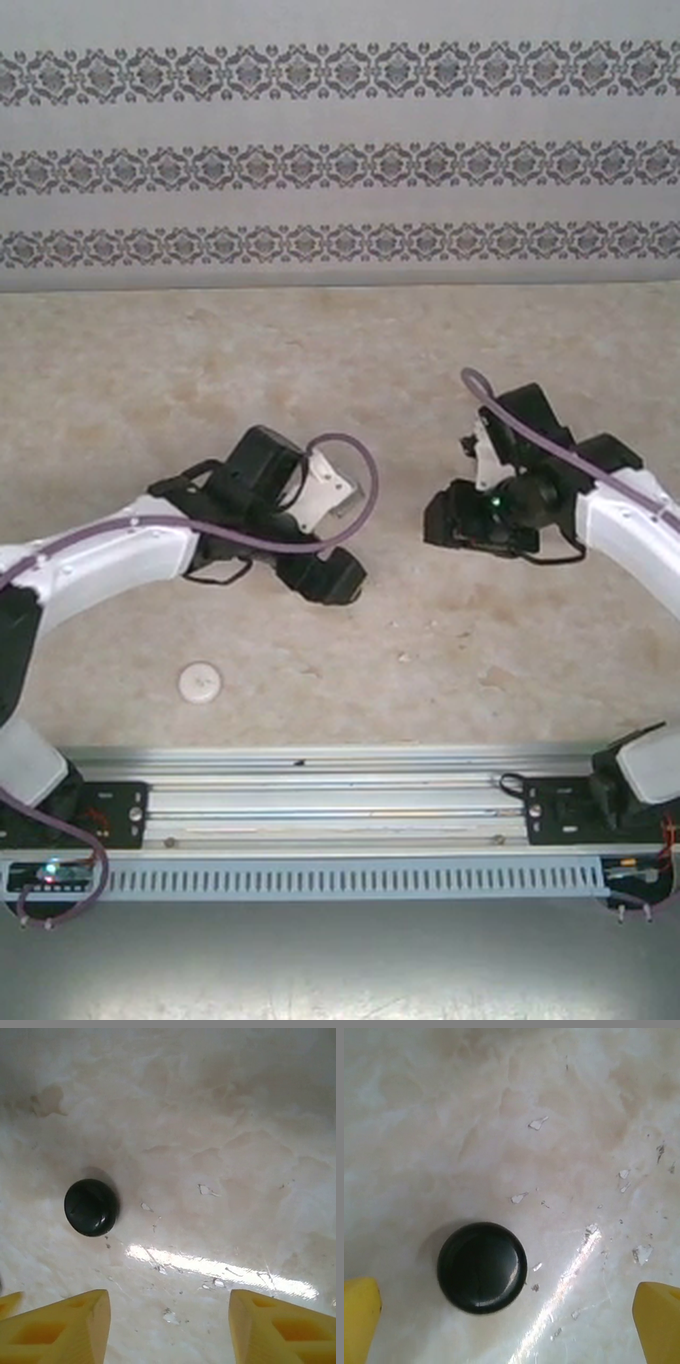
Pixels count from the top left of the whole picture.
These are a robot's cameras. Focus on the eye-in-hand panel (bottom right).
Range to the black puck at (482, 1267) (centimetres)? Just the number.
15.1

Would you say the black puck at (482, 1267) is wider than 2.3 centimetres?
yes

